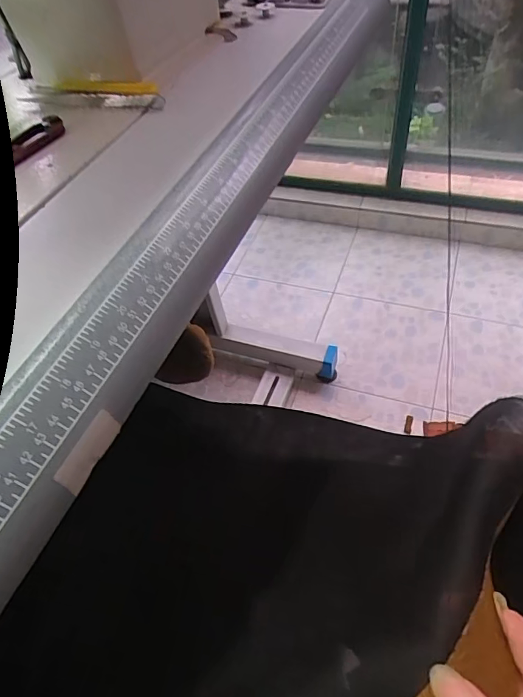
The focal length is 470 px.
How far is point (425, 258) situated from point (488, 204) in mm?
222

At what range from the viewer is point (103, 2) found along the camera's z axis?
36.2cm

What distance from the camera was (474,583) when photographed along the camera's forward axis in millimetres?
224

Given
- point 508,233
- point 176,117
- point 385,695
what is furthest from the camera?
point 508,233

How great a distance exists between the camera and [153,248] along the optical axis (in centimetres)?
28.1

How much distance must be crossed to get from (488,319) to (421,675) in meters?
1.07

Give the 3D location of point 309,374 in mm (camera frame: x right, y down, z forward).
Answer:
(107, 59, 1046)

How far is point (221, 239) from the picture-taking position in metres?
0.34

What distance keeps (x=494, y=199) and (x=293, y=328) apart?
659mm

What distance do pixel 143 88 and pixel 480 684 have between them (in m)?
0.45

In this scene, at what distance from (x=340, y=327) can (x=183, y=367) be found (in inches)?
26.51

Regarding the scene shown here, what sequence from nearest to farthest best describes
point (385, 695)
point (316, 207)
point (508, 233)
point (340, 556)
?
1. point (385, 695)
2. point (340, 556)
3. point (508, 233)
4. point (316, 207)

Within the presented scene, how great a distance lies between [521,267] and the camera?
1238 mm

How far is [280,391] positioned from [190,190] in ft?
2.52

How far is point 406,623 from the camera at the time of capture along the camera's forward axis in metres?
0.22

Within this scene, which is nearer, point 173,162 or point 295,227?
point 173,162

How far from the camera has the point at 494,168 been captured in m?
1.24

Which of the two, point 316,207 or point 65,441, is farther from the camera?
point 316,207

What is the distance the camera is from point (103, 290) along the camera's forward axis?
25.7 centimetres

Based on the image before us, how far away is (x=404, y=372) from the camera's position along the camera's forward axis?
3.427 ft

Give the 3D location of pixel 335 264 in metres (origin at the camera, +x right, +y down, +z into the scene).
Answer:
(0.208, -0.236, 1.321)

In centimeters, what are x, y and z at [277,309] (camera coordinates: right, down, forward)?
(4.2, -10.2, 123.2)

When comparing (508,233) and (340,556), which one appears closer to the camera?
(340,556)
